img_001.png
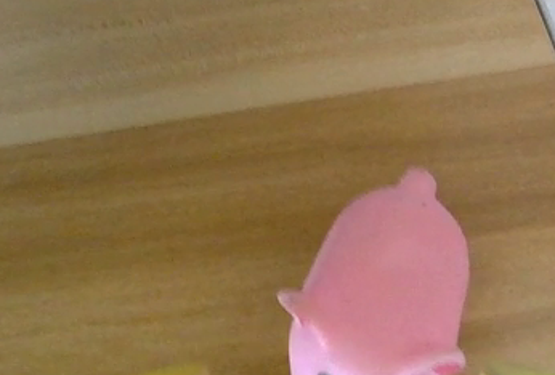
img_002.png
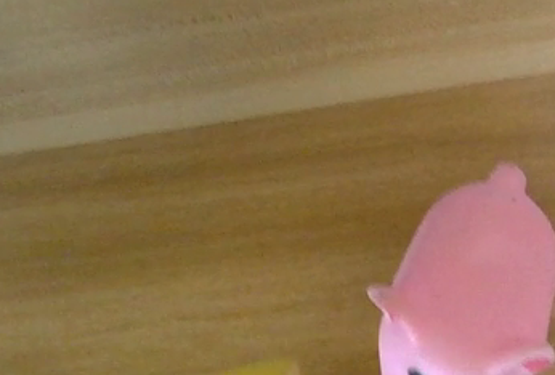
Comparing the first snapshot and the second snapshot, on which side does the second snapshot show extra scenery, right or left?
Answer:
Left.
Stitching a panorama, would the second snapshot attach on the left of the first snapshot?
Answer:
Yes.
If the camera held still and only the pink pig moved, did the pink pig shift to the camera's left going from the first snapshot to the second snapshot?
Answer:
No.
